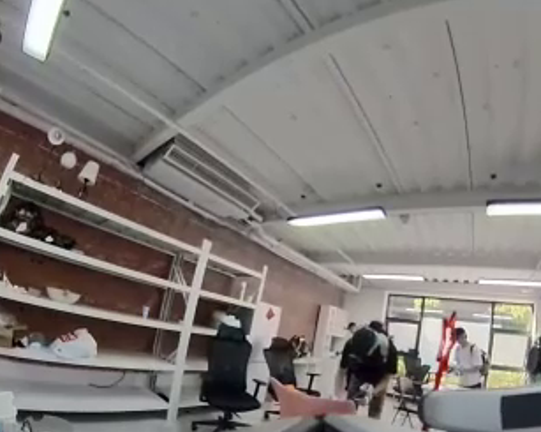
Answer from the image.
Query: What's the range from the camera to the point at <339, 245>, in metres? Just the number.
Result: 4.7
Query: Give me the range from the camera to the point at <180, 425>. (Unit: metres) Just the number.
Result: 2.1
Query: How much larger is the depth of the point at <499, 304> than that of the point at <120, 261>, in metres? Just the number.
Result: 1.4
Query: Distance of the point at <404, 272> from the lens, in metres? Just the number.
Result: 4.5
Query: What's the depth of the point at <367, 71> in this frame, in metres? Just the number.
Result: 1.7
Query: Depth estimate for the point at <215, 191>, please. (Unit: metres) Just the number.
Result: 3.1
